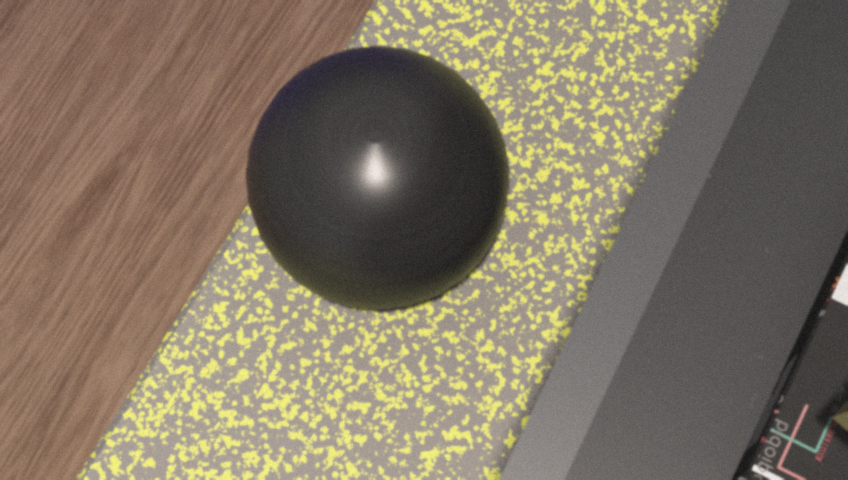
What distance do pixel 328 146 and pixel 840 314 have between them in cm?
12.2

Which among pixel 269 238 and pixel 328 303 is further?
pixel 328 303

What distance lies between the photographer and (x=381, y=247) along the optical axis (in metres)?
0.41

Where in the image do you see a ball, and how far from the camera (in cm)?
(377, 177), 40.1 cm

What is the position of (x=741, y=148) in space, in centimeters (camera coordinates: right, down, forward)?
(7.8, -2.2, 46.3)

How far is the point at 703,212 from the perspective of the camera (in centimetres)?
45.8

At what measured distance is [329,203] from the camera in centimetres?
40.4

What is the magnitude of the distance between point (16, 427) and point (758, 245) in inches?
38.56

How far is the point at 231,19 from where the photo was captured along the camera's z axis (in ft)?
4.71

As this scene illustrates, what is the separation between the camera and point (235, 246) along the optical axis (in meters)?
0.46

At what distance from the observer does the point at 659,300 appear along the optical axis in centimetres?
45.3

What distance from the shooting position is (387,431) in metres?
0.45

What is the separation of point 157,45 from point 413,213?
1.05 metres

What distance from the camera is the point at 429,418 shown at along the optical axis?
44.8cm

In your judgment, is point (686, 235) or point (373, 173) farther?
point (686, 235)

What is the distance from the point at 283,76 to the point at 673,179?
115.2cm

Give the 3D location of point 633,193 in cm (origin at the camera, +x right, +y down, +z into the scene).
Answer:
(5.1, -1.1, 46.3)

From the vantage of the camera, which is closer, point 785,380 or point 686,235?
point 785,380
